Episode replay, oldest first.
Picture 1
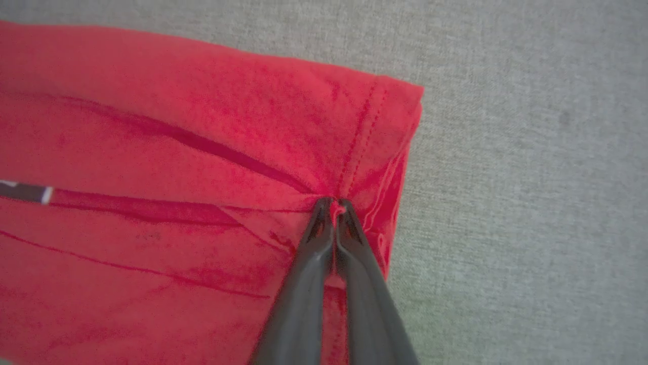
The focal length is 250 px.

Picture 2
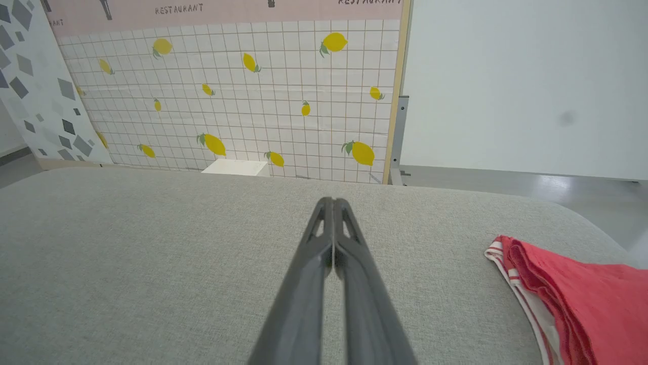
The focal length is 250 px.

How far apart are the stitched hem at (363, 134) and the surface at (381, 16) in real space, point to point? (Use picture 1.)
0.060 m.
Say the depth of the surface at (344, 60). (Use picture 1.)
0.109 m.
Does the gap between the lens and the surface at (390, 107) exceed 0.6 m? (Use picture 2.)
Yep.
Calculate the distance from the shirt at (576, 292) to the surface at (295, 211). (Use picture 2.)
0.302 m.
